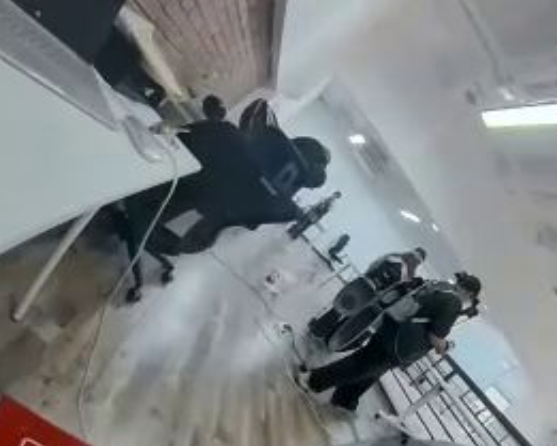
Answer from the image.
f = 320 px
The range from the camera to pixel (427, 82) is 364 cm.
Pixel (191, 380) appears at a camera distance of 141 cm.
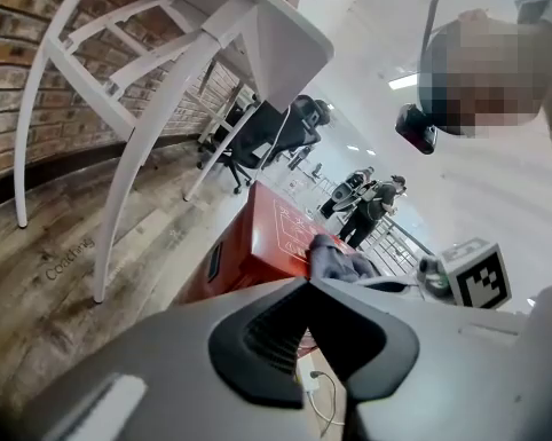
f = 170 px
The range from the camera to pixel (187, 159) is 137 cm.
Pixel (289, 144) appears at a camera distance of 136 cm.
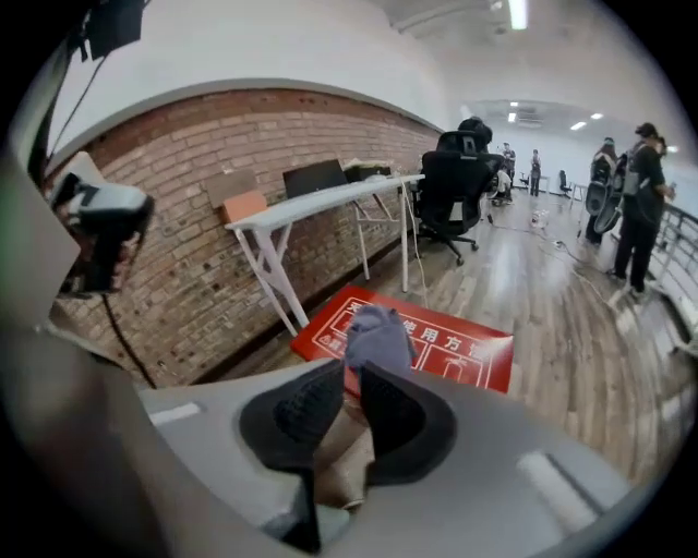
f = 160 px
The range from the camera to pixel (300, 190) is 71 cm.
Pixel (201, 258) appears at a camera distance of 64 cm.
